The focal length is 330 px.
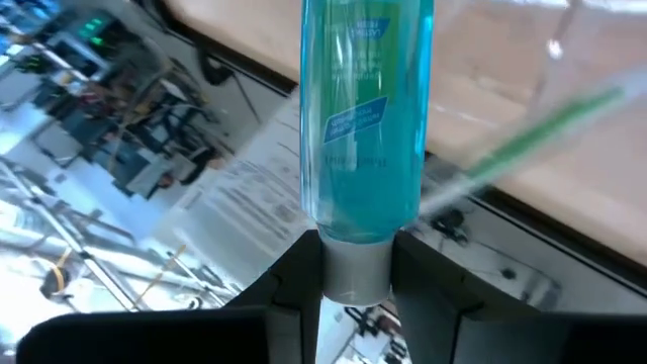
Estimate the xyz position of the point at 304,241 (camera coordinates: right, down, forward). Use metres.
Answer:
(-0.006, 0.016, 0.096)

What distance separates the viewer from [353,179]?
88 mm

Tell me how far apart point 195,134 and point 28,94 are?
2070 millimetres

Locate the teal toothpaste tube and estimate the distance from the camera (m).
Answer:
(366, 111), 0.085 m

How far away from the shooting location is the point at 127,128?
430.8 centimetres

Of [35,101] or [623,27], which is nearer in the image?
[623,27]

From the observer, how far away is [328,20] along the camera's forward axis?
83mm

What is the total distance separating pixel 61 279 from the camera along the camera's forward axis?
414.5cm

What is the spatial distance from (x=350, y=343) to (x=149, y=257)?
3.349 metres

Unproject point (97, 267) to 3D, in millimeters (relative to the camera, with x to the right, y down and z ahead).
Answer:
(-3136, 1127, 4447)

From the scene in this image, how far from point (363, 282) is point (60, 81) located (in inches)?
213.26

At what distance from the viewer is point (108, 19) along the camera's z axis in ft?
13.021

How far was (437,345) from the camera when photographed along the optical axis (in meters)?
0.069

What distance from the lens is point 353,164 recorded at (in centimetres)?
8.8

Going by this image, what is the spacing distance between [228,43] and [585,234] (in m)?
0.464

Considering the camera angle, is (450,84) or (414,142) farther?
(450,84)

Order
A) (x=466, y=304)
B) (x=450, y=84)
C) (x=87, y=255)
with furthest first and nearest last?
(x=87, y=255), (x=450, y=84), (x=466, y=304)

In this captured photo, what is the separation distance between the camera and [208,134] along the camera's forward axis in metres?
4.572
